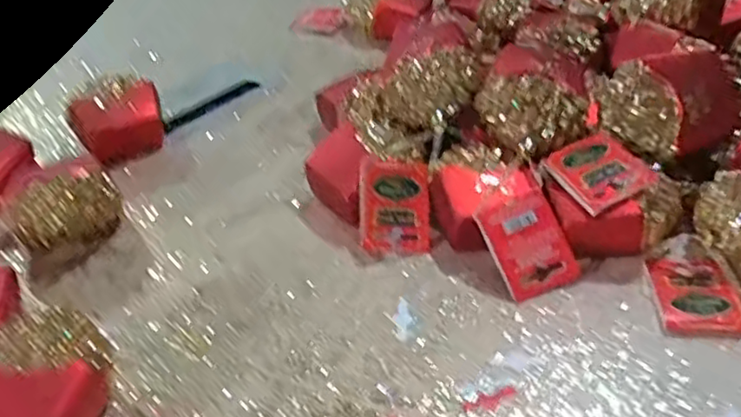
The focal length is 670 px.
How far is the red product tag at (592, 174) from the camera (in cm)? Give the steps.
Opposite edges: (542, 161), (656, 180)
True span ≈ 7.2 cm
Span in the image = √((656 − 542)² + (180 − 161)²) = 116 px
Depth = focal length × true span ÷ span in the image = 670 × 7.2 ÷ 116 = 41.6 cm
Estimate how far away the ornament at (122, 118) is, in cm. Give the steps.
Opposite edges: (70, 128), (159, 96)
True span ≈ 7.7 cm
Span in the image = √((159 − 70)² + (128 − 96)²) = 95 px
Depth = focal length × true span ÷ span in the image = 670 × 7.7 ÷ 95 = 54.3 cm
